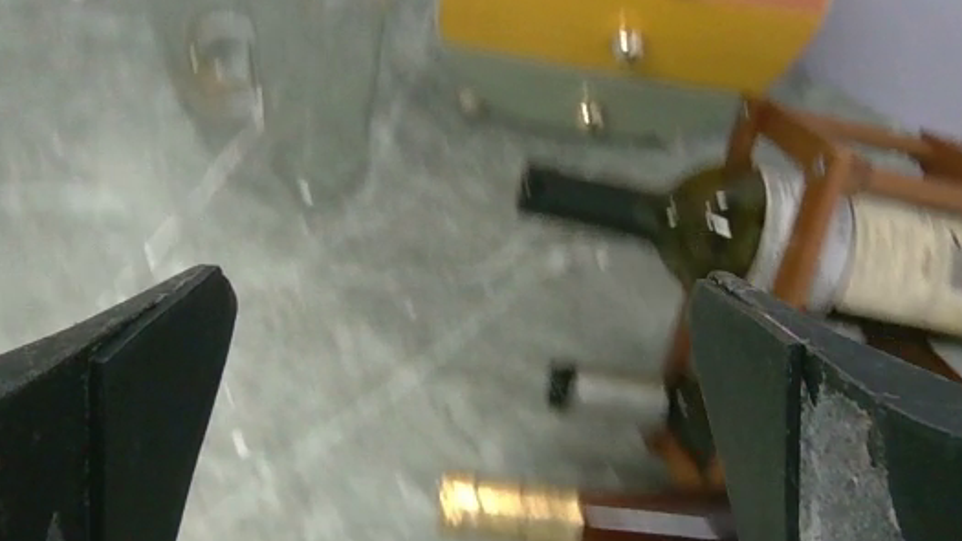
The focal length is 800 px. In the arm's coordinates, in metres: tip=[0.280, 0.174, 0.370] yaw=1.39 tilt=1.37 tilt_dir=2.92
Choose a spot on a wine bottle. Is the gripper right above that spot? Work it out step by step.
Wine bottle: at (656, 534)
Spot straight below the gripper: (371, 512)
Offset right in the image: about 0.117 m
Offset up in the image: about -0.022 m
Image right, in the arm's axes = (cos(yaw), sin(yaw)) = (cos(1.39), sin(1.39)) = (0.180, 0.984)
Image up, in the arm's axes = (-sin(yaw), cos(yaw)) = (-0.984, 0.180)
Move = offset right * image right + offset up * image up = 0.117 * (0.180, 0.984) + (-0.022) * (-0.984, 0.180) = (0.043, 0.111) m
New position = tip + move = (0.280, 0.174) + (0.043, 0.111) = (0.323, 0.285) m
Distance to move = sqrt(0.043^2 + 0.111^2) = 0.119 m
Lined up (within 0.02 m)? 0.119 >= 0.02, so no
